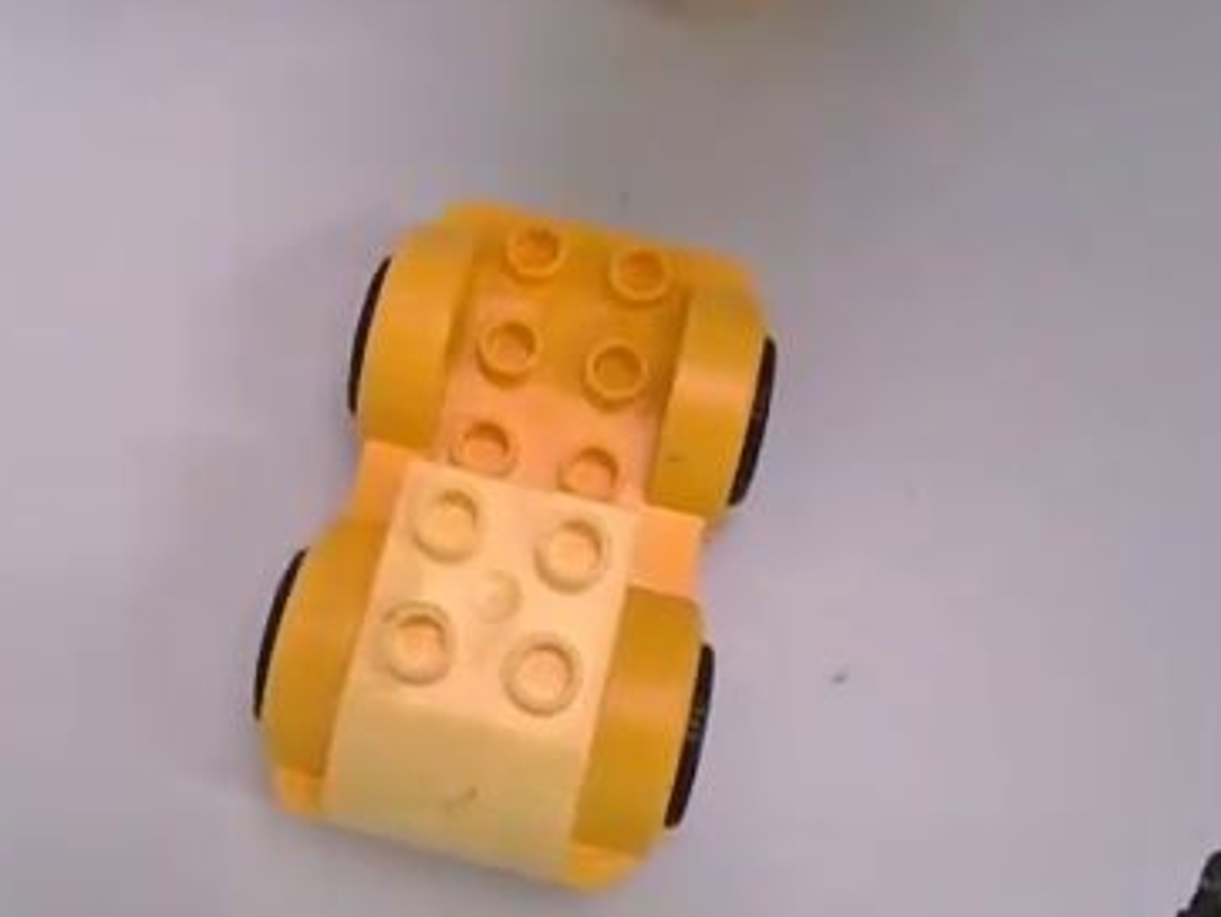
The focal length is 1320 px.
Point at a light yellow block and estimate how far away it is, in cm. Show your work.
Position in the image: (467, 729)
Edges: (439, 849), (525, 488)
Span in pixels = sqrt((525 - 439)^2 + (849 - 488)^2) = 371 px
Actual span: about 4.8 cm
Depth = focal length * actual span / span in pixels = 1320 * 4.8 / 371 = 17.1 cm
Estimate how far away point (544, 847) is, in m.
0.168
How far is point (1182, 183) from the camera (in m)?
0.229
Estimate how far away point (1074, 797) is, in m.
0.197
